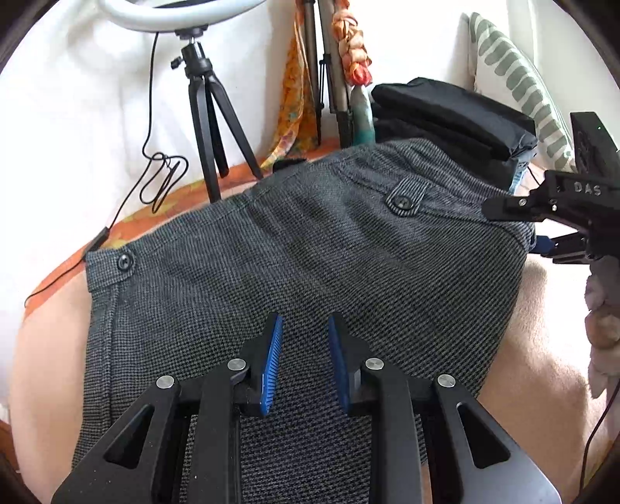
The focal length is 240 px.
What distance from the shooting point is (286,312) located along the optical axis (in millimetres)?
148

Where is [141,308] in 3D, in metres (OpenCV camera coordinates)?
(-0.131, 0.041, 0.154)

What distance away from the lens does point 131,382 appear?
0.118 meters

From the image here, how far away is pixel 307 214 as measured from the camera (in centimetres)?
19.9

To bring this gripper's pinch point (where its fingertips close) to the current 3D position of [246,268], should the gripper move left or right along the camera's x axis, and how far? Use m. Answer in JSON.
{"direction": "left", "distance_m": 0.046}

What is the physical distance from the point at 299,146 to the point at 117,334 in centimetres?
36.1

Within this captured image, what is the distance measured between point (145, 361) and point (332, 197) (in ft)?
0.669

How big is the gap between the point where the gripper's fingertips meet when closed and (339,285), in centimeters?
3.7

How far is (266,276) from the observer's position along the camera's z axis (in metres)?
0.172

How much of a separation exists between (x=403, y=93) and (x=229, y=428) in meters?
0.418

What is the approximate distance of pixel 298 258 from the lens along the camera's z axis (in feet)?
0.593

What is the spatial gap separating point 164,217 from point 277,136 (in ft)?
0.703

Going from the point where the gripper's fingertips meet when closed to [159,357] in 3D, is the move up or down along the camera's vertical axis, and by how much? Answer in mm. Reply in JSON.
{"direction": "down", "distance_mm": 35}

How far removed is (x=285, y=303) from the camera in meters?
0.153

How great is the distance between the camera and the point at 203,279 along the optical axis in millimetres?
172

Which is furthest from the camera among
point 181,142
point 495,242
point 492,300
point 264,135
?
point 264,135

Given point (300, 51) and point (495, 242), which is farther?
point (300, 51)

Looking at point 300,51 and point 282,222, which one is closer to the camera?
point 282,222

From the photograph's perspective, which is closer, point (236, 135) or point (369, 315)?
point (369, 315)

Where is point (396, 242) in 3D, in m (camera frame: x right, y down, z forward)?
(0.067, -0.010, 0.167)

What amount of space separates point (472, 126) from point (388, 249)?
23.5 cm

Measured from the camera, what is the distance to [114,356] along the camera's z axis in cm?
13.0

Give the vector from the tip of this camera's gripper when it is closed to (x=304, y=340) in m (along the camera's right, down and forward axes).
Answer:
(-0.001, 0.013, 0.001)

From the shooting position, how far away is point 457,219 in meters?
0.169

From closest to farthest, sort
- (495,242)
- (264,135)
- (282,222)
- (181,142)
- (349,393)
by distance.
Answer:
(349,393) → (495,242) → (282,222) → (181,142) → (264,135)

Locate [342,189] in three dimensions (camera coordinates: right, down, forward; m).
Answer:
(0.034, -0.064, 0.216)

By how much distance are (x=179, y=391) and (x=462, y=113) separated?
39.6 centimetres
